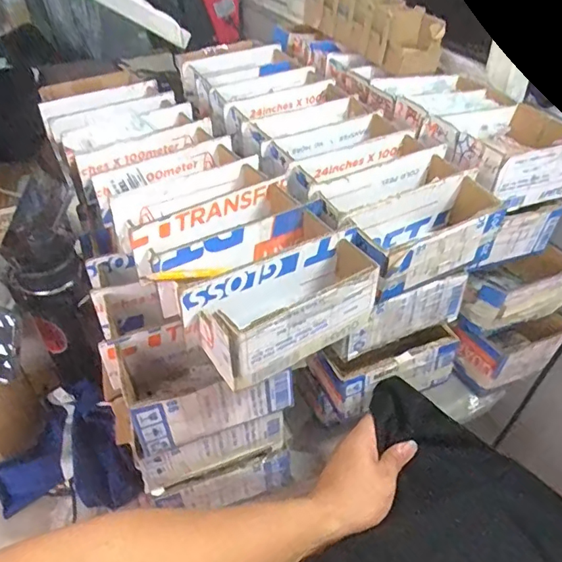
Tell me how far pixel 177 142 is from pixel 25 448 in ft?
1.502

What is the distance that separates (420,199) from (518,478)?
1.007 feet

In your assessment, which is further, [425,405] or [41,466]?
[41,466]

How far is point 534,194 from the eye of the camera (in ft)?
2.132

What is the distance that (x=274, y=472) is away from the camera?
0.595 meters

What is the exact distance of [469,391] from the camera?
740 millimetres

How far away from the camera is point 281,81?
2.659 ft

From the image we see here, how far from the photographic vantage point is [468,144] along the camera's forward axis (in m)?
0.630

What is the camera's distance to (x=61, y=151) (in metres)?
0.726

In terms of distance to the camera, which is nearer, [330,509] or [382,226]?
[330,509]

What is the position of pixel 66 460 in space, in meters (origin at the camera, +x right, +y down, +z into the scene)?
(-0.262, 0.219, 0.619)

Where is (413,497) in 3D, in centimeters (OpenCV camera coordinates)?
(12.9, 21.0, 49.1)

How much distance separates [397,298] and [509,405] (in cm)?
34.9

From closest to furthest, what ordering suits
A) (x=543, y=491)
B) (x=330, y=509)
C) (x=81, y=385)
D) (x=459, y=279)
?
1. (x=330, y=509)
2. (x=543, y=491)
3. (x=459, y=279)
4. (x=81, y=385)

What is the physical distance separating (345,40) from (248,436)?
70.4 centimetres

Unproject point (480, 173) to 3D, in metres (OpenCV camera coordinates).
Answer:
(0.243, -0.131, 0.616)

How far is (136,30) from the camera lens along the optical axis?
2019 mm

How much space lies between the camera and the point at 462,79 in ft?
2.721

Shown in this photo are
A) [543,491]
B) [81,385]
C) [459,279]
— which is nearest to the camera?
[543,491]

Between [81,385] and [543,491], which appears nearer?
[543,491]

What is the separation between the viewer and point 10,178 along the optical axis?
1.310 meters

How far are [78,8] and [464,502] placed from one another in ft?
6.745

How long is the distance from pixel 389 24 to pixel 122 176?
473 mm
